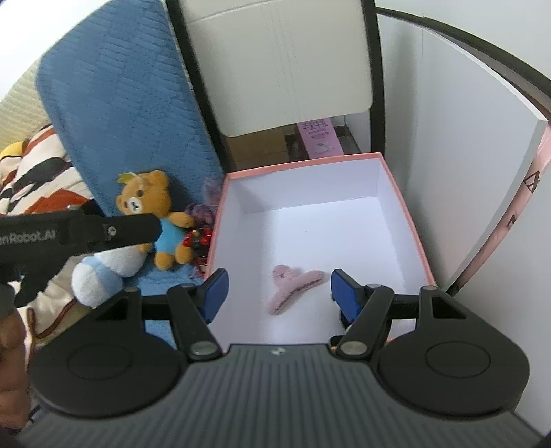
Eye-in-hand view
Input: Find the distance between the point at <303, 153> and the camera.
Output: The point at <303, 153> sits about 109.3 cm away.
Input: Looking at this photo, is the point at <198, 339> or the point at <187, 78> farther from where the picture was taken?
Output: That's the point at <187, 78>.
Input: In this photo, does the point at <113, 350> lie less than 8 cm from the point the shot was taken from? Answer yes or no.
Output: yes
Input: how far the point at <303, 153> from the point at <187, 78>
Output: Around 78.6 cm.
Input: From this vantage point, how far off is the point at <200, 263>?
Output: The depth is 47.6 cm.
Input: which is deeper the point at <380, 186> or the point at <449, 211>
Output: Farther: the point at <380, 186>
